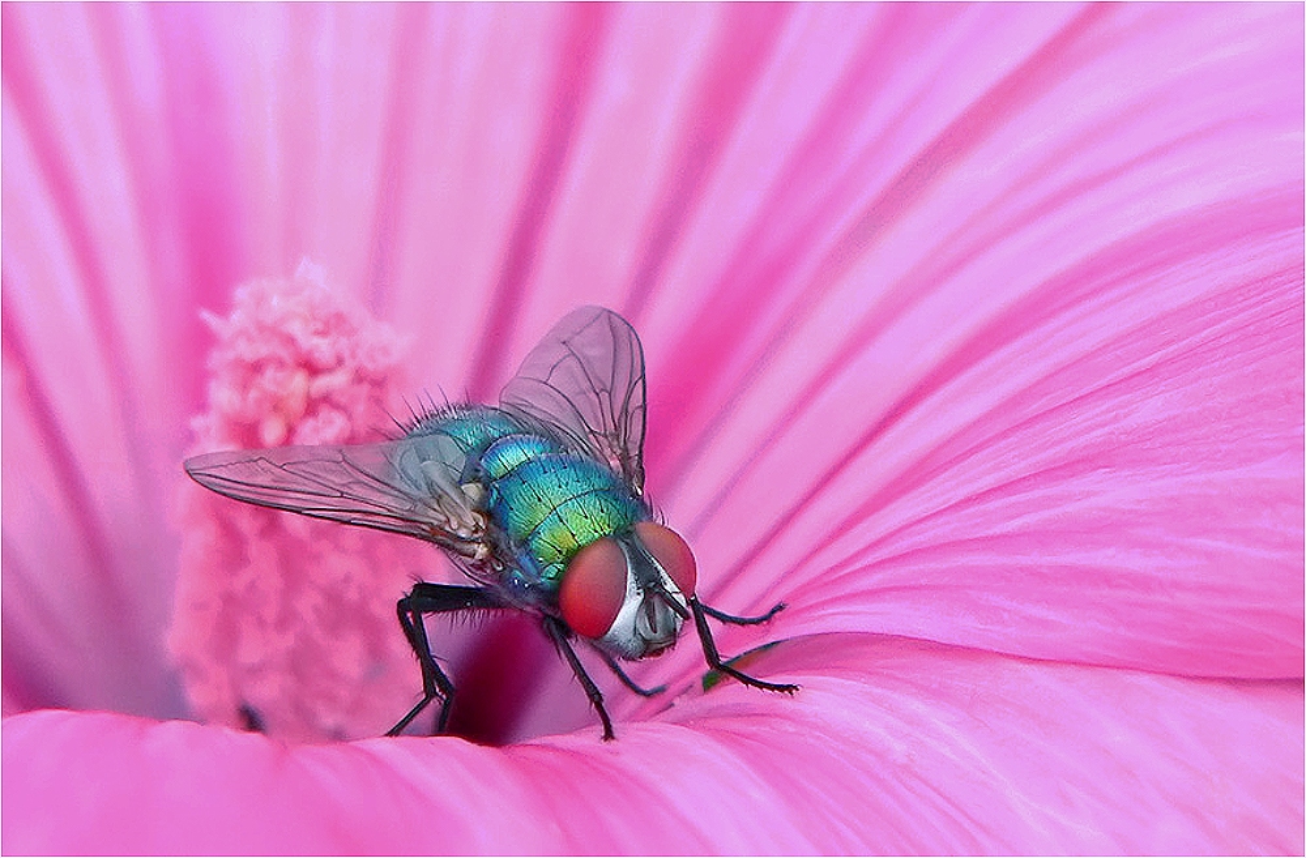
the fly width across: 0.4 inches
depth of the fly: 2.0 inches
